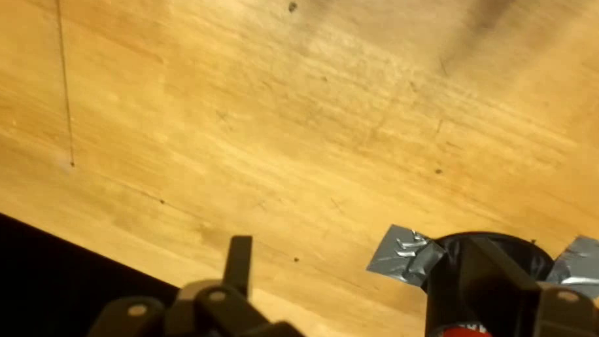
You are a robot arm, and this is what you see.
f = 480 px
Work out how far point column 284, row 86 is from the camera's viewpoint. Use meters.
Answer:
Estimated at 0.310 meters.
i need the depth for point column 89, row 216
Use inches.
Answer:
Somewhere near 18.9 inches.
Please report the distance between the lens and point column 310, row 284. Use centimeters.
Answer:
Point column 310, row 284 sits about 47.0 centimeters away.
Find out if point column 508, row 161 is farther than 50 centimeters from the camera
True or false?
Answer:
False.
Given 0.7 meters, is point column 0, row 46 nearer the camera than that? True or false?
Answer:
True.
